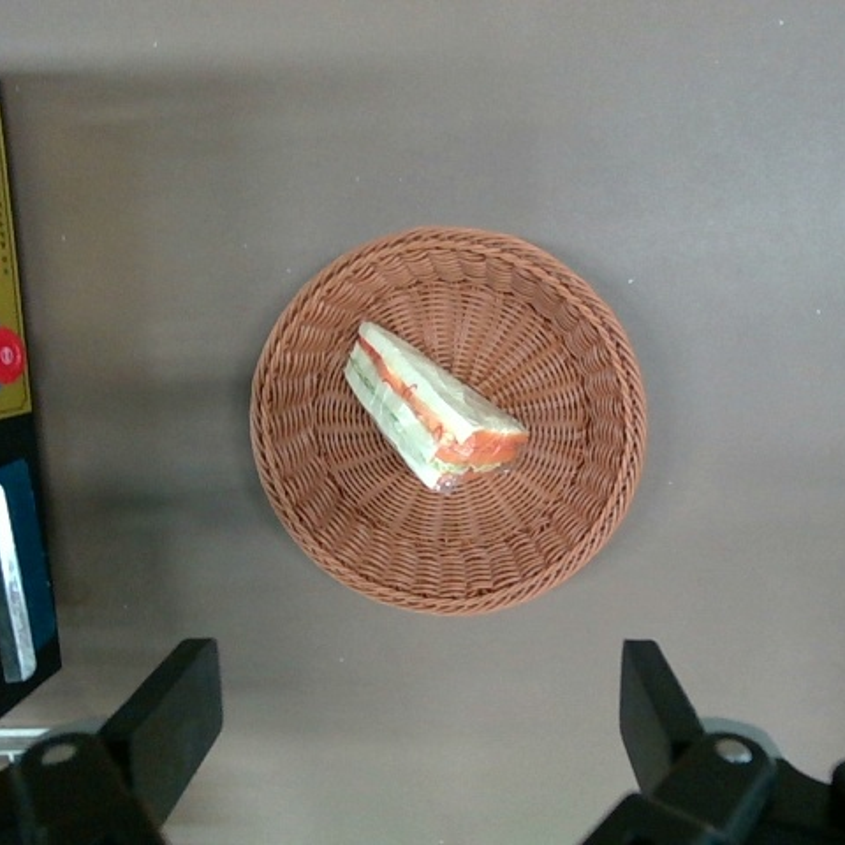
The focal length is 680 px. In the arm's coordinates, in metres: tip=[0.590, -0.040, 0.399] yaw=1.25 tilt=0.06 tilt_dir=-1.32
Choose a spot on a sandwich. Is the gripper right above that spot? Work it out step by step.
Sandwich: pixel (433, 409)
Where the gripper would land: (477, 427)
Offset right in the image ≈ -0.028 m
Offset up in the image ≈ 0.010 m
Image right, in the arm's axes = (cos(yaw), sin(yaw)) = (cos(1.25), sin(1.25)) = (0.315, 0.949)
Image up, in the arm's axes = (-sin(yaw), cos(yaw)) = (-0.949, 0.315)
Move = offset right × image right + offset up × image up = -0.028 × (0.315, 0.949) + 0.010 × (-0.949, 0.315) = (-0.018, -0.023) m
Target = tip + move = (0.590, -0.040) + (-0.018, -0.023) = (0.572, -0.063) m
Distance to move = √((-0.018)² + (-0.023)²) = 0.029 m
Lined up (within 0.02 m)? 0.029 ≥ 0.02, so no
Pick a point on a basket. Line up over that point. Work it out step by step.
Basket: pixel (317, 300)
Where the gripper would land: (477, 427)
Offset right in the image ≈ -0.117 m
Offset up in the image ≈ 0.080 m
Image right, in the arm's axes = (cos(yaw), sin(yaw)) = (cos(1.25), sin(1.25)) = (0.315, 0.949)
Image up, in the arm's axes = (-sin(yaw), cos(yaw)) = (-0.949, 0.315)
Move = offset right × image right + offset up × image up = -0.117 × (0.315, 0.949) + 0.080 × (-0.949, 0.315) = (-0.113, -0.086) m
Target = tip + move = (0.590, -0.040) + (-0.113, -0.086) = (0.477, -0.126) m
Distance to move = √((-0.113)² + (-0.086)²) = 0.142 m
Lined up before the move (within 0.02 m)? 0.142 ≥ 0.02, so no
